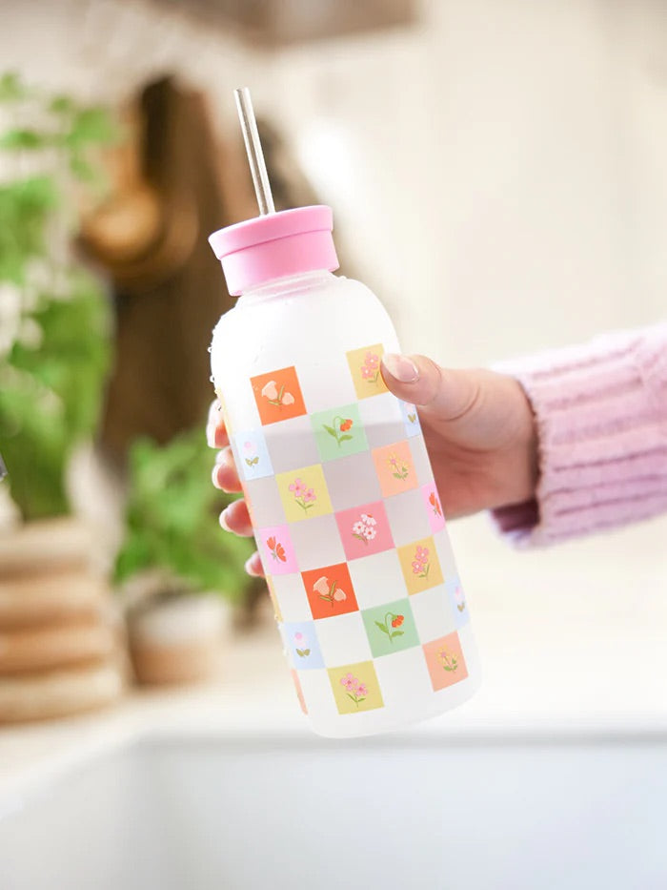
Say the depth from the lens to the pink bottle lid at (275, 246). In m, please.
0.641 m

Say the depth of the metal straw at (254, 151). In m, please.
0.656 m

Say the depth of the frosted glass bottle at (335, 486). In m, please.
0.647 m

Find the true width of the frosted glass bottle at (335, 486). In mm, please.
69 mm

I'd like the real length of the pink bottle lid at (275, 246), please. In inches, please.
1.7 in

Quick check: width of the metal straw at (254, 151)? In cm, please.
0.5 cm

